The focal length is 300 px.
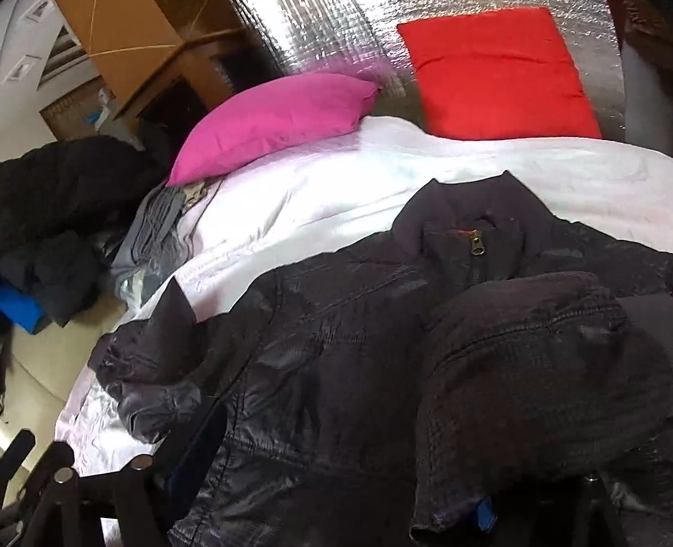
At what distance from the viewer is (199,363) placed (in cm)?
26.6

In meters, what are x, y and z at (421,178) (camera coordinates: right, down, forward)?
(0.119, -0.136, 0.401)

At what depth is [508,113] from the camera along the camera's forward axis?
18.47 inches

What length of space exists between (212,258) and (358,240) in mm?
292

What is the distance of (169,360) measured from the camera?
0.248 metres

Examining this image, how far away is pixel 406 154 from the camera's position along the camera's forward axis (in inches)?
16.79

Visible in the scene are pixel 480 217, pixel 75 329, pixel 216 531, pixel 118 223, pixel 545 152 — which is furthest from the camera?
pixel 118 223

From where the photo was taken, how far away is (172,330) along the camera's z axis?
0.272m

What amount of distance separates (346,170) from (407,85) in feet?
1.636

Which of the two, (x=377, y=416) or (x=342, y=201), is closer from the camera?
(x=377, y=416)

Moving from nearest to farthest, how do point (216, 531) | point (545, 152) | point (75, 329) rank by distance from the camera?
point (216, 531) < point (545, 152) < point (75, 329)

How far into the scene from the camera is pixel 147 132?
25.71 inches

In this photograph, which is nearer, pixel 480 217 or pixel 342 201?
pixel 480 217

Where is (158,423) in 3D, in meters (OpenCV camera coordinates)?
(-0.155, 0.125, 0.203)

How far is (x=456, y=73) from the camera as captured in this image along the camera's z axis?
0.520 m

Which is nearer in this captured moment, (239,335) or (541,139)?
(239,335)

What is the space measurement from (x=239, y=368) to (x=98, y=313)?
1.606 ft

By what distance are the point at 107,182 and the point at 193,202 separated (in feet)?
0.671

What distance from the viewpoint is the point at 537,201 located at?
251 millimetres

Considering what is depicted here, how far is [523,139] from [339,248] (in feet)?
1.316

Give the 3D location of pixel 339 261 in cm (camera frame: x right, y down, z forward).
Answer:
(0.3, -1.3, 31.7)

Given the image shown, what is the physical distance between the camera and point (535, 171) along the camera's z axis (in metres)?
0.332

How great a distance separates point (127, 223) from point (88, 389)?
0.362 m
